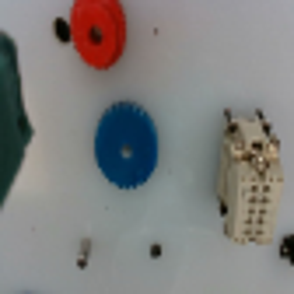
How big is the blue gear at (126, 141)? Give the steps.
Physical size ≈ 8.5 cm
Edges: (126, 103), (126, 187)
Size in pixels = 187 - 103 = 84 px
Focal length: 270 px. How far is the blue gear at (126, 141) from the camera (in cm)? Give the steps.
Depth = focal length × physical size / size in pixels = 270 × 8.5 / 84 = 27.3 cm
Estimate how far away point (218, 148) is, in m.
0.25
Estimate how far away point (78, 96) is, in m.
0.26
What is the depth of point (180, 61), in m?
0.23
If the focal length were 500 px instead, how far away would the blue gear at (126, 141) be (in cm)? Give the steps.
Depth = focal length × physical size / size in pixels = 500 × 8.5 / 84 = 50.6 cm
